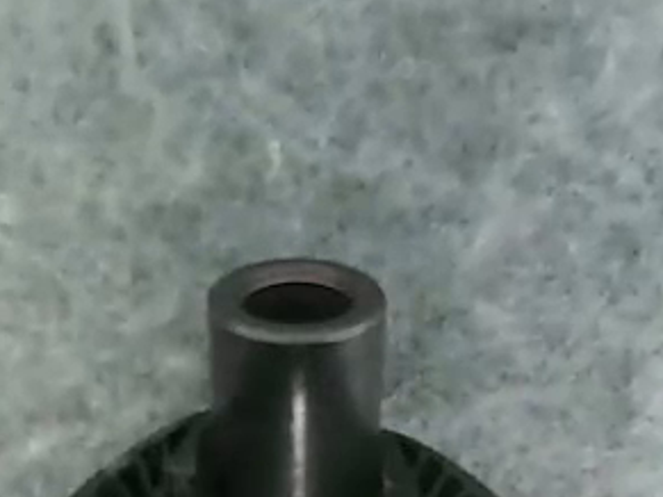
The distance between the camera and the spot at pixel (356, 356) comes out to 108 millimetres.
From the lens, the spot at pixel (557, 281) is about 134 millimetres away.
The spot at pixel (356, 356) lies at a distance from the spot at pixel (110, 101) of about 48 millimetres.
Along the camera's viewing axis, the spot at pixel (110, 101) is 130 millimetres out.
